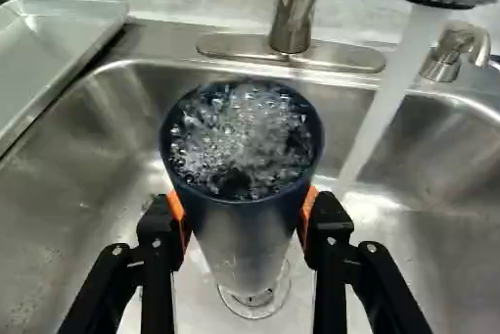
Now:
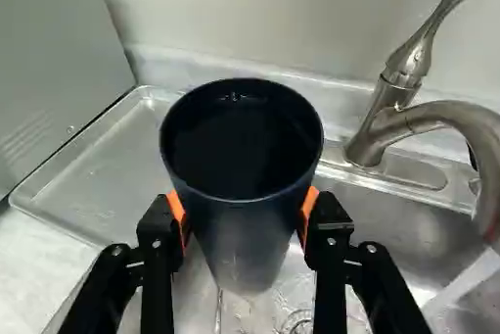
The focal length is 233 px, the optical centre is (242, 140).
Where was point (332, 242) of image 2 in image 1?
on the gripper
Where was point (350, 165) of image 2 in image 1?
[278, 55]
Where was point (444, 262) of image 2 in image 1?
[390, 163]
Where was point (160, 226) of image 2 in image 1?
on the gripper
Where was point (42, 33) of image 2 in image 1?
out of view
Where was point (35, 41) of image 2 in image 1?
out of view
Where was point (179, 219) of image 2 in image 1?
on the gripper
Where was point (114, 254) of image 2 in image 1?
on the gripper
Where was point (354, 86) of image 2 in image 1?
out of view
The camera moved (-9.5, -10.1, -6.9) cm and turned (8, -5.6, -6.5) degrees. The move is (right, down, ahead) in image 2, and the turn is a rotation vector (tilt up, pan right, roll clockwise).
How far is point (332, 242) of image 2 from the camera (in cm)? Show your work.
Same point in image 1: it moves with the camera, so can't triangulate
Depth by eye ~ 11.9 cm
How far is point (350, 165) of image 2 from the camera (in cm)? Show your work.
Same point in image 1: (278, 55)
Lens distortion: small
With the camera's turn undone = (278, 55) rotated by (-8, 5.6, 6.5) degrees = (307, 95)
Parallax in y = 95 - 165 = -70 px
Pixels from centre = 95 - 140 = -45 px
Depth = (focal length * move down - pixels from centre * move ahead) / parallax = (233 * (-10.1) - (-45) * (-6.9)) / (-70) = (-2353.3 - 310.5) / (-70) = -2663.8 / (-70) = 38.1 cm
